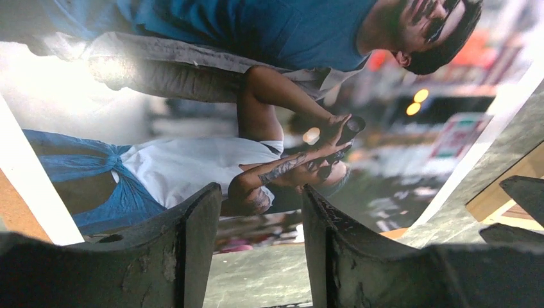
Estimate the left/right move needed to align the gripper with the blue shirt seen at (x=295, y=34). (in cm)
right 1.6
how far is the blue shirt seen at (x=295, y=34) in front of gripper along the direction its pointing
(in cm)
3.7
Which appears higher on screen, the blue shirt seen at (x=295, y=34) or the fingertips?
the blue shirt seen at (x=295, y=34)
